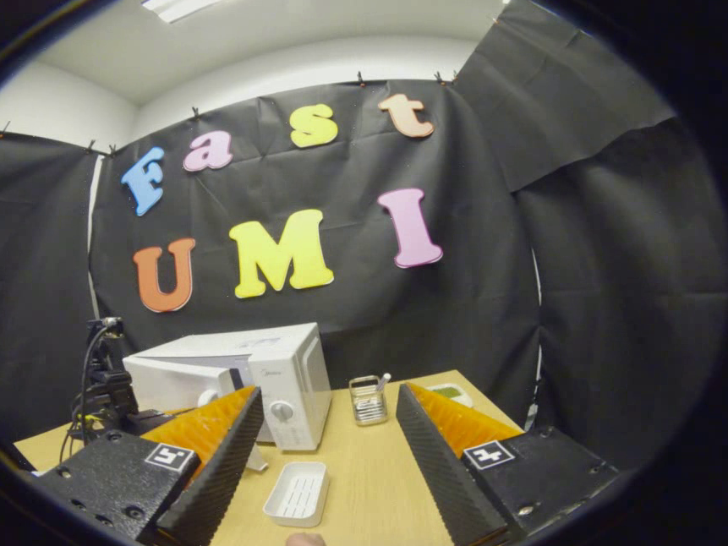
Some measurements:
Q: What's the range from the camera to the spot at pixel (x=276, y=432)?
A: About 41.4 centimetres.
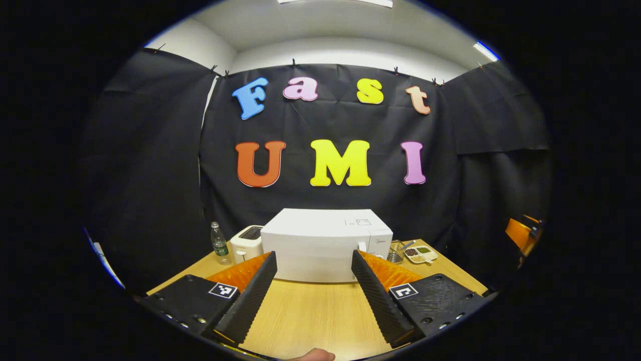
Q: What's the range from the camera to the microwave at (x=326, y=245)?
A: About 42.2 centimetres.
